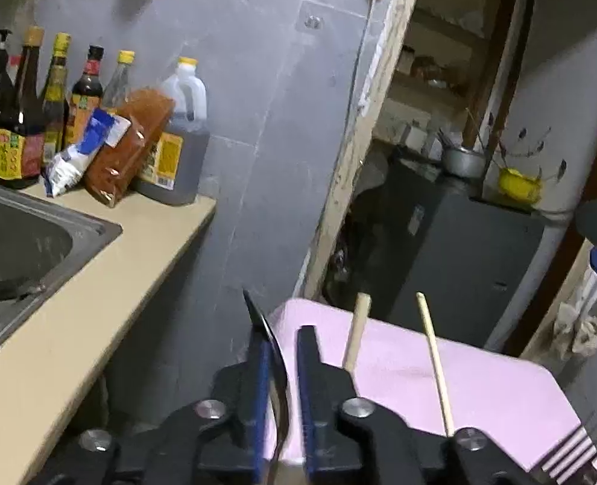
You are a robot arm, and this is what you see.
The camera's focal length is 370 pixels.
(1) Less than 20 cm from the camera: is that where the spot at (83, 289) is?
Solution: no
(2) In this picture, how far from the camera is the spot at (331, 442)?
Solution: 6.8 cm
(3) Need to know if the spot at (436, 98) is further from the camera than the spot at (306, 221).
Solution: yes
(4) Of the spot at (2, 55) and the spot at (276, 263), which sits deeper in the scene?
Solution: the spot at (276, 263)
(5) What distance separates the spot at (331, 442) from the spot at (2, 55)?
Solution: 71.4 cm
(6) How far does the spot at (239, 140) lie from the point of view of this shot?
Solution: 66.7 cm
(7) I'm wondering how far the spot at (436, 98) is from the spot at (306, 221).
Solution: 155.2 cm
